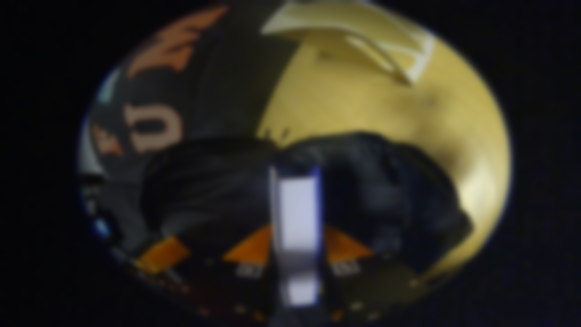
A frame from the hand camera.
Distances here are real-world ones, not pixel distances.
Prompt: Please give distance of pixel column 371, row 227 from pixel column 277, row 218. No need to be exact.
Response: Just about 109 mm.

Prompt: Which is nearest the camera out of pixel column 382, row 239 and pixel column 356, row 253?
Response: pixel column 356, row 253

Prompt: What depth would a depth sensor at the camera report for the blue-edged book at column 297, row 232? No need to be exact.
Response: It's roughly 103 mm from the lens.

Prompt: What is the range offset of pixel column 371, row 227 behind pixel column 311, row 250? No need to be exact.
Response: Roughly 37 mm farther from the camera.

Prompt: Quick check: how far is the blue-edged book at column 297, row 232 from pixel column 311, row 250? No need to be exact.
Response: Straight line: 22 mm.

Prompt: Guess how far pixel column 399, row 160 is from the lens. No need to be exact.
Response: It's roughly 116 mm from the lens.

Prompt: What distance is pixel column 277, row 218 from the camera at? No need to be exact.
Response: That's 106 mm.

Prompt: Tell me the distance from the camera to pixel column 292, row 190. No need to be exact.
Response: It's roughly 109 mm from the lens.

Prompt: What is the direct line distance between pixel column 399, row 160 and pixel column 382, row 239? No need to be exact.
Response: Roughly 96 mm in a straight line.

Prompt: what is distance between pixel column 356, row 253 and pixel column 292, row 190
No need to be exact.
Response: 71 mm or so.

